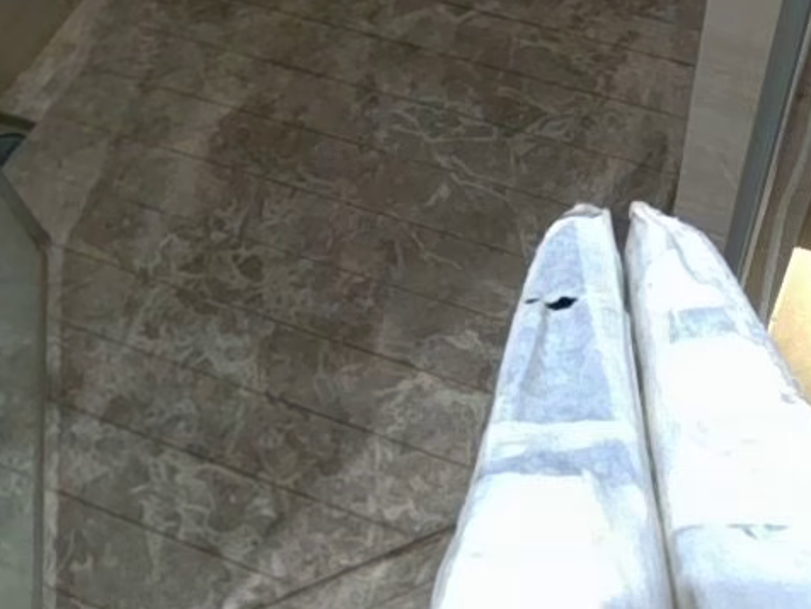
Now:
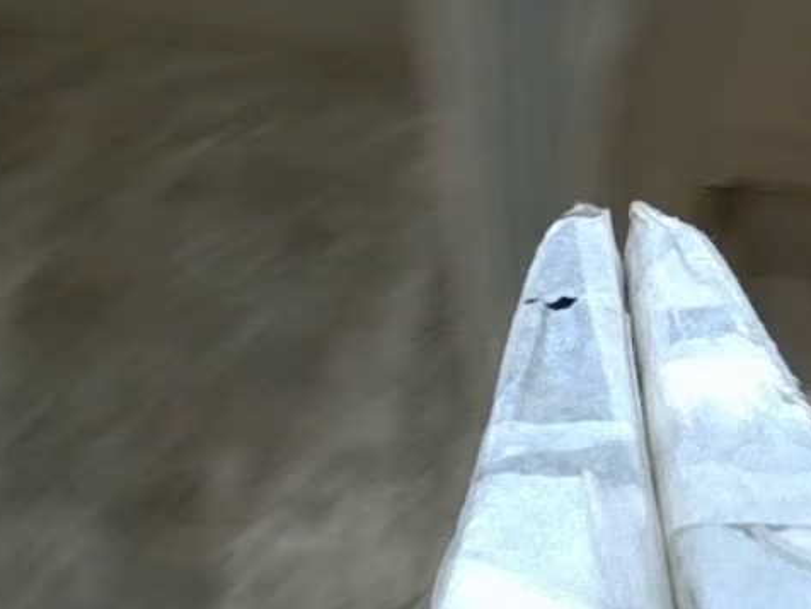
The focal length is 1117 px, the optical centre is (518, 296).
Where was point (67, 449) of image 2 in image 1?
[251, 268]
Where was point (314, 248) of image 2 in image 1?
[518, 125]
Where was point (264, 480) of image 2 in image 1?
[433, 333]
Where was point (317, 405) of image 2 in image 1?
[496, 273]
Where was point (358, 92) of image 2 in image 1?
out of view
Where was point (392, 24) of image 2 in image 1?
out of view
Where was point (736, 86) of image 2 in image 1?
out of view
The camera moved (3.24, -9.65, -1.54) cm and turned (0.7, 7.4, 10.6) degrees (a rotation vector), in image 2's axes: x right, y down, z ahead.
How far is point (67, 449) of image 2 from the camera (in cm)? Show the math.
Same point in image 1: (251, 268)
Lens distortion: small
With the camera's turn undone = (251, 268) rotated by (-0.7, -7.4, -10.6) degrees = (94, 346)
Parallax in y = 346 - 449 = -103 px
Pixels from centre = 346 - 296 = 50 px
Depth = (focal length * move down - pixels from centre * move ahead) / parallax = (1117 * (-9.65) - 50 * (-1.54)) / (-103) = (-10779.05 - (-77)) / (-103) = -10702.05 / (-103) = 103.9 cm
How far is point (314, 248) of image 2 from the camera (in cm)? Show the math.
Same point in image 1: (518, 125)
Lens distortion: small
With the camera's turn undone = (518, 125) rotated by (-0.7, -7.4, -10.6) degrees = (343, 154)
Parallax in y = 154 - 248 = -94 px
Pixels from centre = 154 - 296 = -142 px
Depth = (focal length * move down - pixels from centre * move ahead) / parallax = (1117 * (-9.65) - (-142) * (-1.54)) / (-94) = (-10779.05 - 218.68) / (-94) = -10997.73 / (-94) = 117.0 cm
